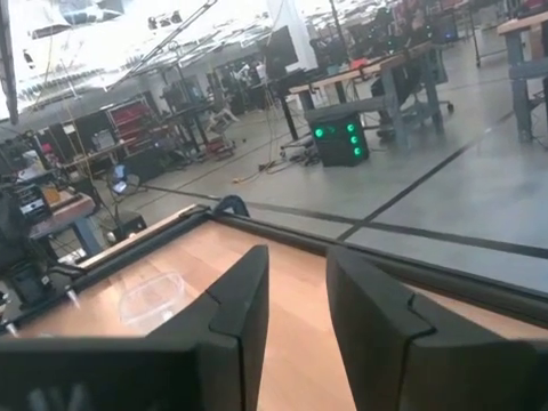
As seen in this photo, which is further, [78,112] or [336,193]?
[78,112]

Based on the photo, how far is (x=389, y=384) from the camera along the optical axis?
0.215 feet

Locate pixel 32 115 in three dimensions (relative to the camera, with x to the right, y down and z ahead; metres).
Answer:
(-2.696, -1.000, 3.990)

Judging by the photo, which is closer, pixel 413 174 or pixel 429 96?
pixel 413 174

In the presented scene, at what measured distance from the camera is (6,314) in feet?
2.09

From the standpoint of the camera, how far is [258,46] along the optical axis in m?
4.65

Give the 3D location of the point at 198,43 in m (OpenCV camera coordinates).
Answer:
(-0.958, -2.034, 4.584)

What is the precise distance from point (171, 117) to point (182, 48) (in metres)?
0.86

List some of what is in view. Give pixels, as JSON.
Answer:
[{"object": "clear cup", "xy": [152, 298]}]

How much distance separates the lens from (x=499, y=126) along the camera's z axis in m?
3.21

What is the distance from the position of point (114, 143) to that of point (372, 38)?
10.421ft

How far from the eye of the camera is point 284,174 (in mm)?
4027

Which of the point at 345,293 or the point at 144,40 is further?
the point at 144,40

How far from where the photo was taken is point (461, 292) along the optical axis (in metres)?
0.35

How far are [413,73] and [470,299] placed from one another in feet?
11.53

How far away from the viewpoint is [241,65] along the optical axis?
185.33 inches

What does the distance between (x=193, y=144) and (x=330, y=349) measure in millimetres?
4782

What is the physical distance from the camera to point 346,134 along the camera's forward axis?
336.8 centimetres
